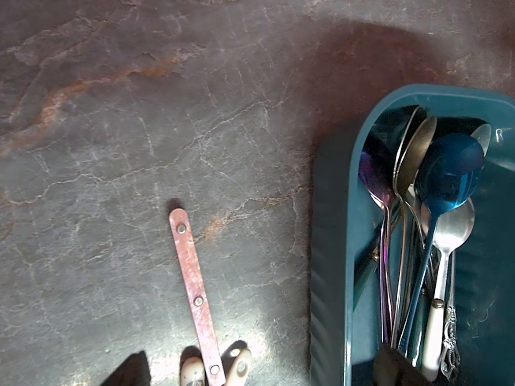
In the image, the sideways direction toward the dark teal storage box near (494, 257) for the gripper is right.
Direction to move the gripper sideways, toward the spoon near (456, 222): right.
